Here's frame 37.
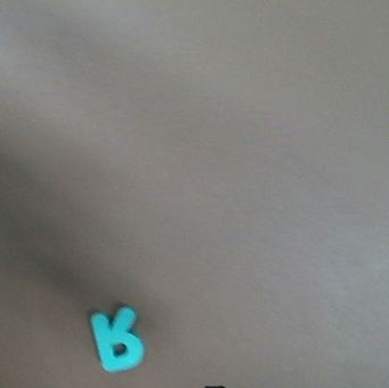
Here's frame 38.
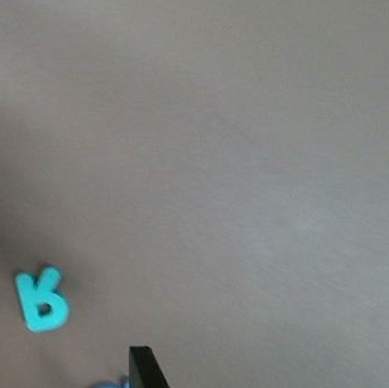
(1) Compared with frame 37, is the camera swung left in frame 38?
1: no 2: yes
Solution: 1: no
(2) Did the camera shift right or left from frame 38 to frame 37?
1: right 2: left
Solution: 2: left
